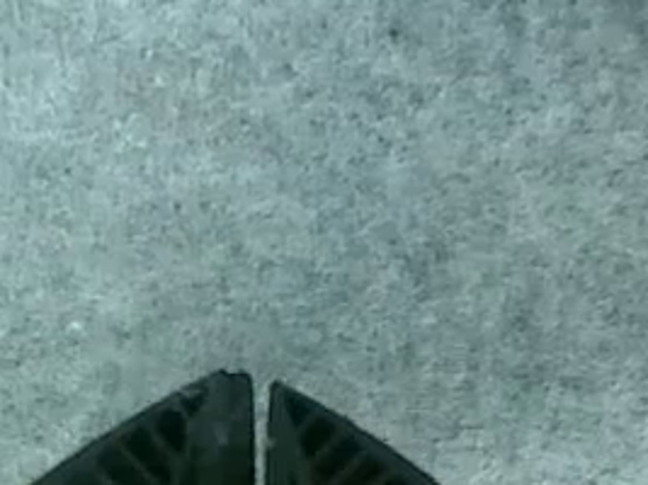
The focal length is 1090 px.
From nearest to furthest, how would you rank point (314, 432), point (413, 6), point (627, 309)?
1. point (314, 432)
2. point (413, 6)
3. point (627, 309)

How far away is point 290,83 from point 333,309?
0.05 metres

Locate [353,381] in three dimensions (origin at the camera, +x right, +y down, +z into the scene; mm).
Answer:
(6, 29, 226)

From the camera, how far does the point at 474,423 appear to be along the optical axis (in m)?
0.23

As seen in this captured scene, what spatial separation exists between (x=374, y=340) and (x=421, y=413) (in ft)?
0.07

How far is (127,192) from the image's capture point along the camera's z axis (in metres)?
0.21

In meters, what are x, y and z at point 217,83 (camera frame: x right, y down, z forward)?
(-0.019, -0.029, 0.197)

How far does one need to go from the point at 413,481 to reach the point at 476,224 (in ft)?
0.34

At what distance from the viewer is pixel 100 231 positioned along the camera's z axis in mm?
212

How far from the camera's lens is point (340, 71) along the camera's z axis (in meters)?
0.20

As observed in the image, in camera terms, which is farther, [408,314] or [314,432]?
[408,314]

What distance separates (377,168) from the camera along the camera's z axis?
8.03 inches

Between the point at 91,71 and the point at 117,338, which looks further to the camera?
the point at 117,338

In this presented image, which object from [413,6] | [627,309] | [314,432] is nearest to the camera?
[314,432]

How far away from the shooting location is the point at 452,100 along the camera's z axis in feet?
0.65

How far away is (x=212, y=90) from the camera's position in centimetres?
19.8

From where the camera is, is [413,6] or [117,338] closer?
[413,6]

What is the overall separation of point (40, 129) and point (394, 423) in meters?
0.09

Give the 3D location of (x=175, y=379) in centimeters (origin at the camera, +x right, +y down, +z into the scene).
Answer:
(-3.1, 2.8, 22.7)

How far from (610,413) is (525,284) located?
1.42 inches

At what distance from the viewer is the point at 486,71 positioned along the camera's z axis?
0.639 feet

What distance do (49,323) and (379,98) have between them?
0.08 metres

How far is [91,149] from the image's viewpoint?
0.670 ft
